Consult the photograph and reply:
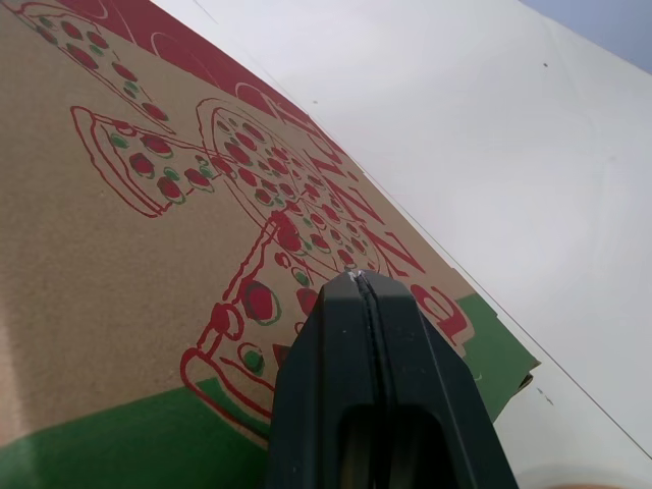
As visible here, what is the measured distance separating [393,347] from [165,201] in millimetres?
66

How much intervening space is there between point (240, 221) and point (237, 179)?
23 mm

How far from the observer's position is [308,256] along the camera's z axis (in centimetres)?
12.7

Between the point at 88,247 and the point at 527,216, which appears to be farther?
the point at 527,216

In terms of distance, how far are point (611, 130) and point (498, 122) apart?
0.376 feet

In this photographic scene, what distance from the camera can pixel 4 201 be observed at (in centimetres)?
6.9

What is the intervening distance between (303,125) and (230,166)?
166 millimetres

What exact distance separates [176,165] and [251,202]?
25mm

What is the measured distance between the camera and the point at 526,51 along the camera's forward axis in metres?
0.458

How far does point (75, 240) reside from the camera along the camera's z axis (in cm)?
7.4

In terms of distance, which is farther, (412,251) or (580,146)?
(580,146)

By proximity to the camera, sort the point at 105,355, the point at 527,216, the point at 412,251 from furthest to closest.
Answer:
1. the point at 527,216
2. the point at 412,251
3. the point at 105,355

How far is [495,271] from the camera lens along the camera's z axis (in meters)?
0.288

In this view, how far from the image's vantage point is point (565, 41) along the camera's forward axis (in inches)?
18.68

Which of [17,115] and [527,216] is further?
[527,216]

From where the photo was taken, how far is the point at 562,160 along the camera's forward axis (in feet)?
1.176

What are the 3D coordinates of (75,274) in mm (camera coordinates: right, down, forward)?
(-45, 5, 70)

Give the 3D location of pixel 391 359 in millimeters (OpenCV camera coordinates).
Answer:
(10, 18, 63)

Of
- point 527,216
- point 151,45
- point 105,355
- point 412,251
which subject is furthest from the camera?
point 527,216

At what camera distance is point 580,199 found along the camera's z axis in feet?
1.093

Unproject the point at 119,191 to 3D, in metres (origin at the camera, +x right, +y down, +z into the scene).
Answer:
(-0.047, -0.012, 0.089)

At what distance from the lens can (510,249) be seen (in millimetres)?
300

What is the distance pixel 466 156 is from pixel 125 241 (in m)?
0.328
